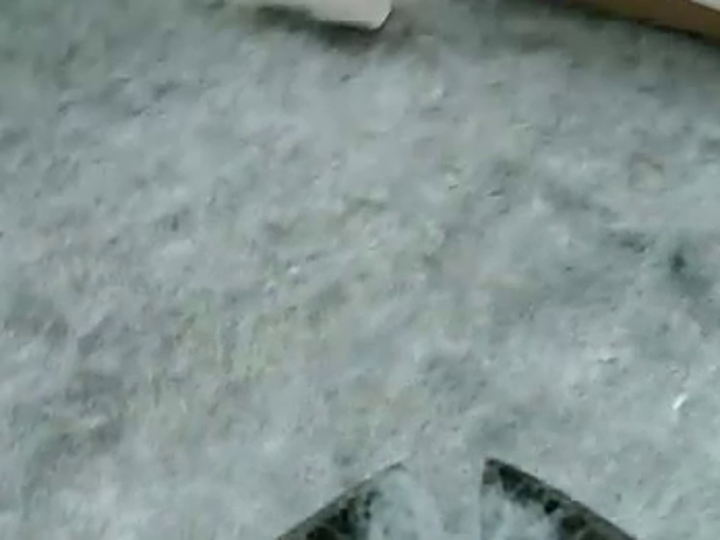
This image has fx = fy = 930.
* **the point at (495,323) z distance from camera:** 8.1 in
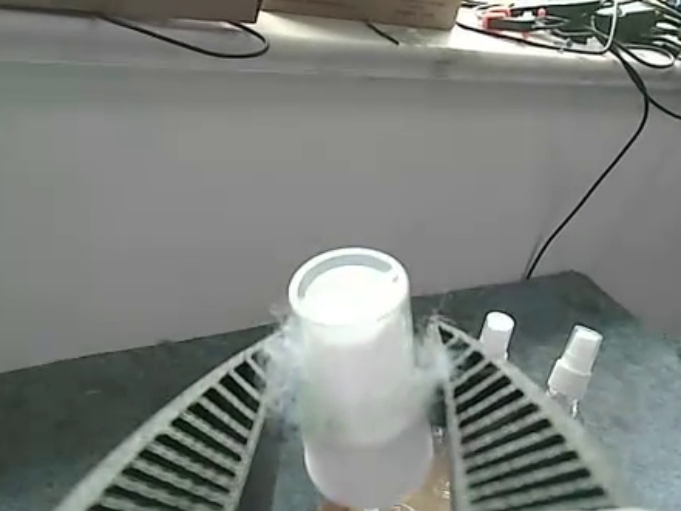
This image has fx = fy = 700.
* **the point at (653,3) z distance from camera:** 27.4 in
